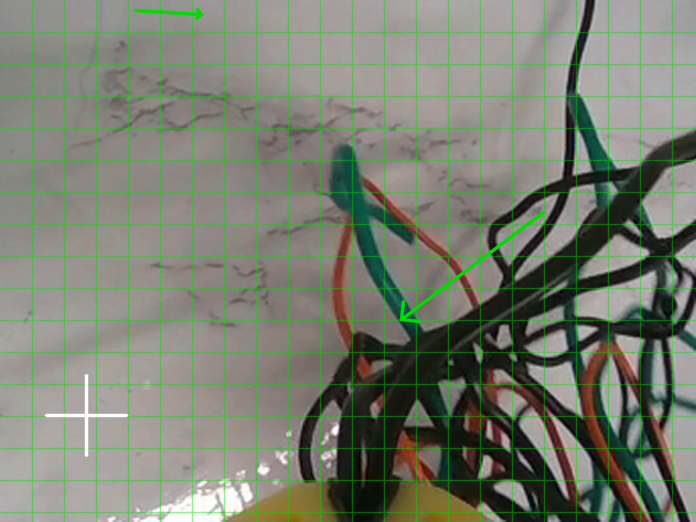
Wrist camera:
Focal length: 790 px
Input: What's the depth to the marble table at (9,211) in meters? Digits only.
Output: 0.149
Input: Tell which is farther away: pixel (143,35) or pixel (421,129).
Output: pixel (421,129)
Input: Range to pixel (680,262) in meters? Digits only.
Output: 0.262
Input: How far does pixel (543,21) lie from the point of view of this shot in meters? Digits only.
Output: 0.220
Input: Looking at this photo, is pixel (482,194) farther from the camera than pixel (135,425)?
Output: Yes.
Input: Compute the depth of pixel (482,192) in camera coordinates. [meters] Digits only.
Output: 0.212
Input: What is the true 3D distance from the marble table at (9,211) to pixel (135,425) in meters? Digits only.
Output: 0.050
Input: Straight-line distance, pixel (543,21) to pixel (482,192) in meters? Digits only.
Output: 0.051
